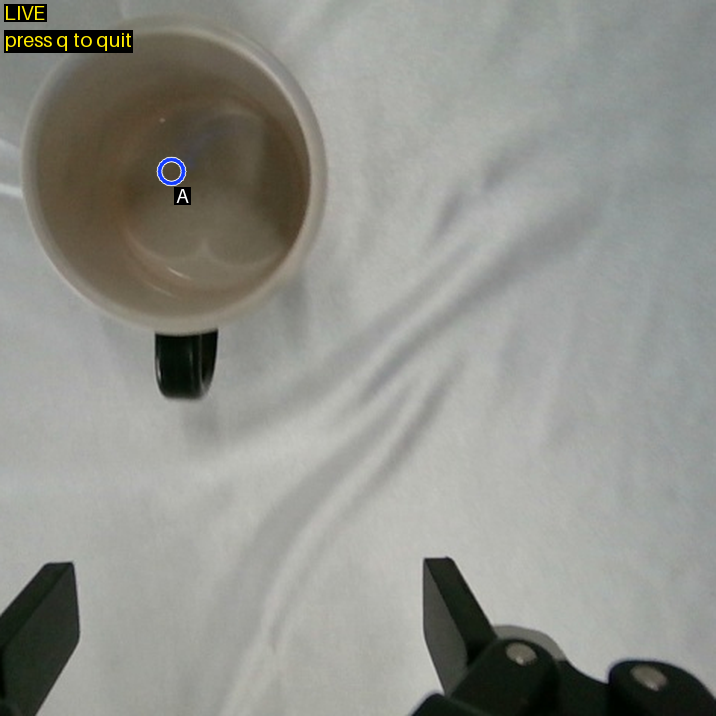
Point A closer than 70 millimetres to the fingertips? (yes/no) No.
